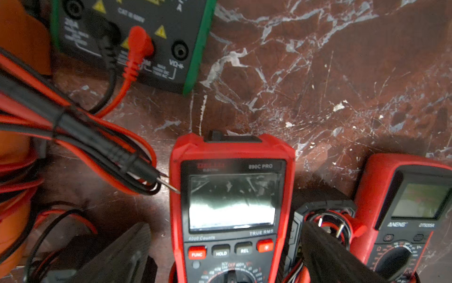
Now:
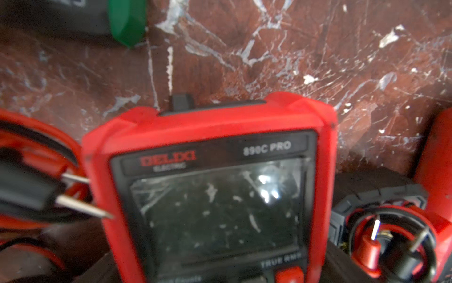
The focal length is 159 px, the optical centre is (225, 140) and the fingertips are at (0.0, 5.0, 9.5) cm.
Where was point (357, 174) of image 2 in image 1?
[315, 190]
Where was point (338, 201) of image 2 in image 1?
[301, 205]
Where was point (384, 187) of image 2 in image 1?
[329, 200]
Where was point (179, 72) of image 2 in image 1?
[208, 110]
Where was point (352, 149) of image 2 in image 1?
[314, 173]
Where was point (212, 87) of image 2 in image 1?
[227, 122]
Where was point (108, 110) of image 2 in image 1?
[158, 128]
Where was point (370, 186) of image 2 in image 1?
[321, 198]
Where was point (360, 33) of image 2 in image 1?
[321, 101]
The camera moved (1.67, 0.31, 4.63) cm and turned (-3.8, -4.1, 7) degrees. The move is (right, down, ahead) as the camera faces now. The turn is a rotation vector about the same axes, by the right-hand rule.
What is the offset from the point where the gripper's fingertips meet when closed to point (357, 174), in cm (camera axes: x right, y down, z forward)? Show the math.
In image 1: (315, 190)
Lens distortion: small
With the camera's turn undone = (315, 190) rotated by (3.8, 4.1, -7) degrees = (334, 168)
Disparity in x = 334 - 357 = -23 px
Pixels from centre = 334 - 225 = 109 px
Depth = (focal length × move right - pixels from centre × move ahead) / disparity = (159 × 1.67 - 109 × 4.63) / (-23) = (265.53 - 504.67) / (-23) = -239.14 / (-23) = 10.4 cm
Right of the camera = (x - centre x) × depth / focal length = (357 - 225) × 10.4 / 159 = 8.6 cm
Down from the camera = (y - centre y) × depth / focal length = (174 - 140) × 10.4 / 159 = 2.2 cm
From the fingertips = (right, down, depth) - fingertips = (8.6, 2.2, 10.4) - (0.0, 5.0, 9.5) = (8.6, -2.8, 0.9) cm
Would the fingertips close on that exact spot? no
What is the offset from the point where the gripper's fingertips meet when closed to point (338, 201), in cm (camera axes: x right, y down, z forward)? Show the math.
In image 1: (301, 205)
Lens distortion: small
With the camera's turn undone = (301, 205) rotated by (3.8, 4.1, -7) degrees = (320, 185)
Disparity in x = 320 - 338 = -18 px
Pixels from centre = 320 - 225 = 95 px
Depth = (focal length × move right - pixels from centre × move ahead) / disparity = (159 × 1.67 - 95 × 4.63) / (-18) = (265.53 - 439.85) / (-18) = -174.32 / (-18) = 9.7 cm
Right of the camera ≈ 7.0 cm
Down from the camera ≈ 3.5 cm
From the fingertips = (right, down, depth) - fingertips = (7.0, 3.5, 9.7) - (0.0, 5.0, 9.5) = (7.0, -1.5, 0.2) cm
Would the fingertips close on that exact spot? no
